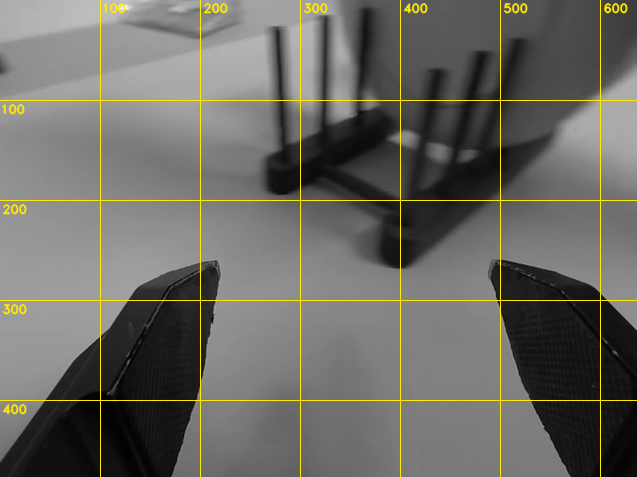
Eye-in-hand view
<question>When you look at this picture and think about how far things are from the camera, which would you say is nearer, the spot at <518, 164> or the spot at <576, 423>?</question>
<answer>The spot at <576, 423></answer>
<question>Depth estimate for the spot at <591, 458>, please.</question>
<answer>64 millimeters</answer>
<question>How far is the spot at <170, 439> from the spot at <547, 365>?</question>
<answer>73 millimeters</answer>
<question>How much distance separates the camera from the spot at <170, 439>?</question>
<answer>70 millimeters</answer>
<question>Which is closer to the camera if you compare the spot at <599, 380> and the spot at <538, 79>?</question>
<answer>The spot at <599, 380></answer>
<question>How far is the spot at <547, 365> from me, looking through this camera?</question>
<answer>77 millimeters</answer>
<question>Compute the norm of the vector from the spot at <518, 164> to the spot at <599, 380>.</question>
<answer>237 millimeters</answer>
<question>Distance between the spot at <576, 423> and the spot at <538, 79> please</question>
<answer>190 millimeters</answer>
